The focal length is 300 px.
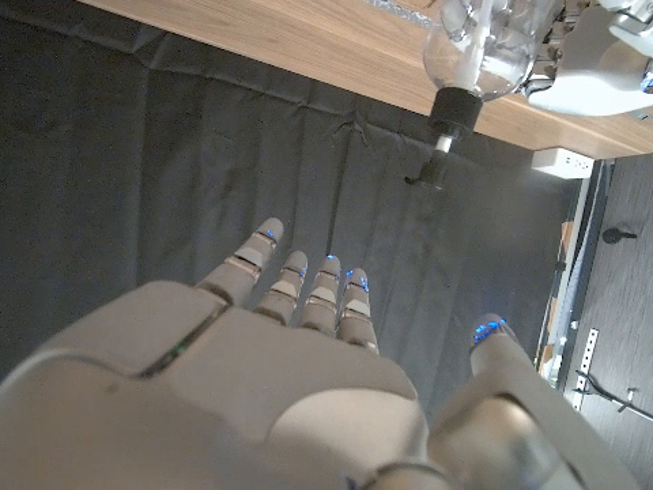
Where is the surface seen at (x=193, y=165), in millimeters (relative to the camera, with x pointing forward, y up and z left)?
(597, 140, 252)

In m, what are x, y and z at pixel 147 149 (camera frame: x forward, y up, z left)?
(0.573, 0.160, 0.324)

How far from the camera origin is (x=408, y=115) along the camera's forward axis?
0.701m

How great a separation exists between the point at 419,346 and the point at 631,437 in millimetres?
1331

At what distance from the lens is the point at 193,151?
0.594 meters

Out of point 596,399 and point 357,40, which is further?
point 596,399

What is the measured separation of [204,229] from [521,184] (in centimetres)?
80.8

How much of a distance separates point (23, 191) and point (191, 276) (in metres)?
0.286

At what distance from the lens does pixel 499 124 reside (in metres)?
0.692

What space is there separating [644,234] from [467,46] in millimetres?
1896

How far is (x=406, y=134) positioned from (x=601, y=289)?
1.593 metres

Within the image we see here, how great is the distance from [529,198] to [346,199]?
0.537 meters

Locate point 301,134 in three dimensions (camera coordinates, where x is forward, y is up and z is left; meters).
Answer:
(0.644, 0.213, 0.051)

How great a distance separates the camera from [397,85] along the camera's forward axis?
598 millimetres

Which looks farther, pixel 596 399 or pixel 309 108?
pixel 596 399

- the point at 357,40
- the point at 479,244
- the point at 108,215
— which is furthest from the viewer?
the point at 479,244

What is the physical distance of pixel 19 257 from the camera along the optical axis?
1.772 feet

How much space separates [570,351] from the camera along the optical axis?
1626mm

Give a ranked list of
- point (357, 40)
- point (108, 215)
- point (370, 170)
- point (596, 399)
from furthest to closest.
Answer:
point (596, 399)
point (370, 170)
point (108, 215)
point (357, 40)

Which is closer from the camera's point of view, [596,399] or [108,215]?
[108,215]

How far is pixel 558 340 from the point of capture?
163.4cm

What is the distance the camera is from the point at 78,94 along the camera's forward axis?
0.535 metres

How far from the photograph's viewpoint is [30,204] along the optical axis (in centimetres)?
53.5
